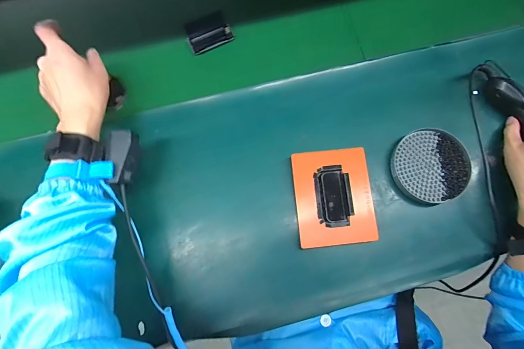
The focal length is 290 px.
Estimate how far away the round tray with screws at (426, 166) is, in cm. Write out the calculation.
Edge pixels: (390, 166), (471, 166)
Real size ≈ 12.4 cm
Size in pixels = 471 - 390 = 81 px
Depth = focal length * real size / size in pixels = 290 * 12.4 / 81 = 44.4 cm
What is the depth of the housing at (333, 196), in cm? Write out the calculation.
Edge pixels: (330, 165), (337, 227)
Real size ≈ 9.1 cm
Size in pixels = sqrt((337 - 330)^2 + (227 - 165)^2) = 62 px
Depth = focal length * real size / size in pixels = 290 * 9.1 / 62 = 42.6 cm
